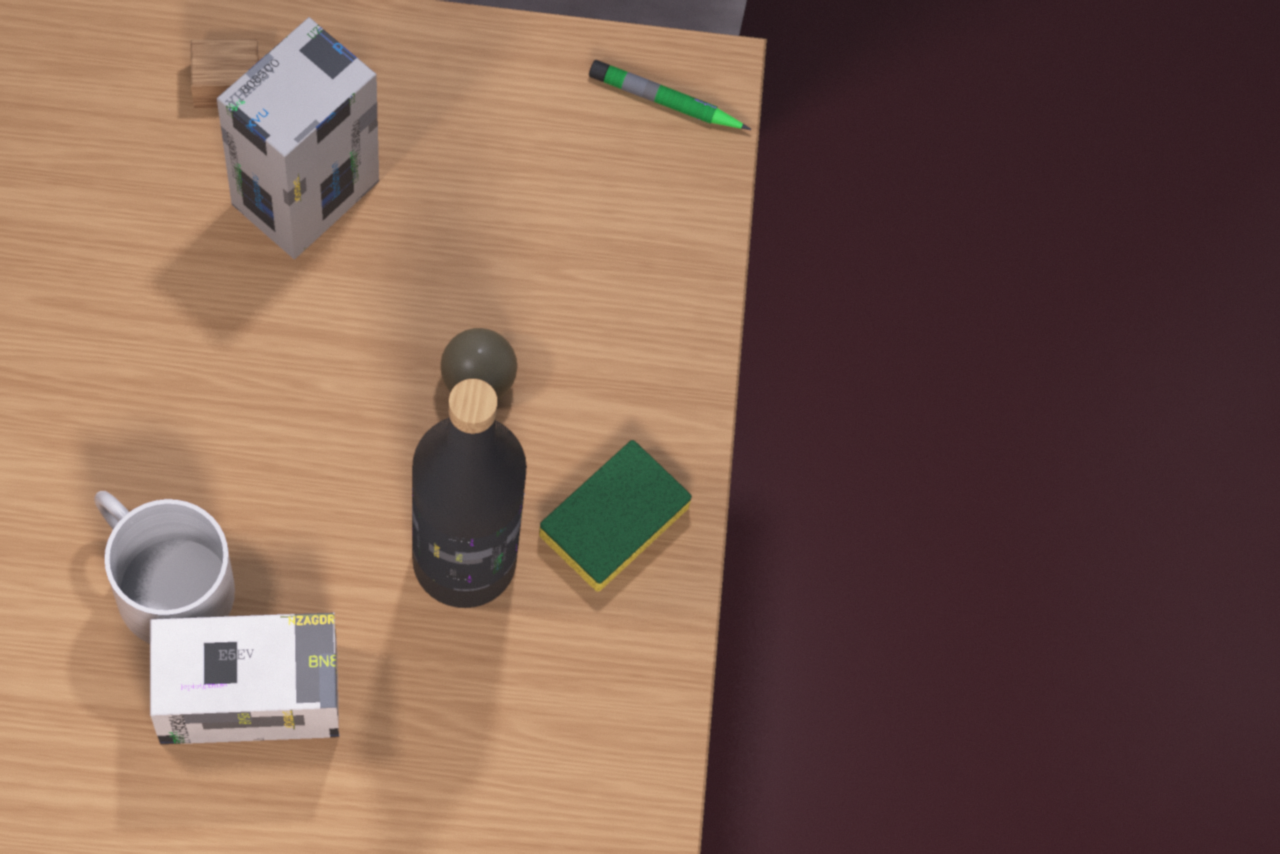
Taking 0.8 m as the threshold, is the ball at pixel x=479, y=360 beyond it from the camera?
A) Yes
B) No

A

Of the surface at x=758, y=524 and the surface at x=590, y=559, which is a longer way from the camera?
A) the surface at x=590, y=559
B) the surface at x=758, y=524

B

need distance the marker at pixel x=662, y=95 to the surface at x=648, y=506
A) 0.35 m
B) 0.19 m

A

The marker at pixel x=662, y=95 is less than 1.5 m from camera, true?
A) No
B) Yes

A

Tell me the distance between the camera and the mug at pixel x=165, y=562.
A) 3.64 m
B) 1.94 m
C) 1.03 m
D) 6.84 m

B

